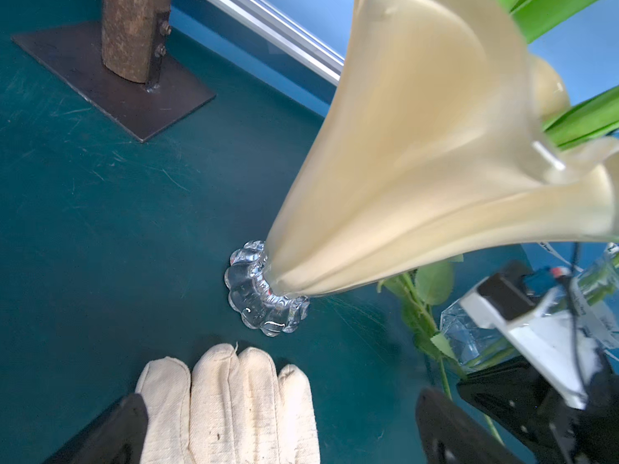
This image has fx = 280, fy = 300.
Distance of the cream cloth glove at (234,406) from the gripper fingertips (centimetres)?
That's about 12.2 cm.
